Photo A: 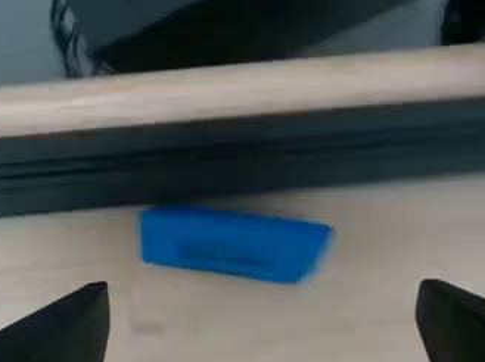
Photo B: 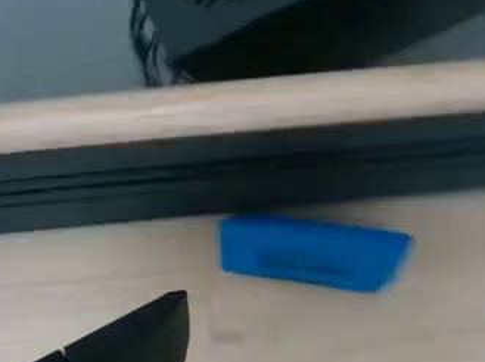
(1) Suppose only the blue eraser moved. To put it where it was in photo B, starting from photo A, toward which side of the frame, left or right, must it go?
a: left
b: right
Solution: b
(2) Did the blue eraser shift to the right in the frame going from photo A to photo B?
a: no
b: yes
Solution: b
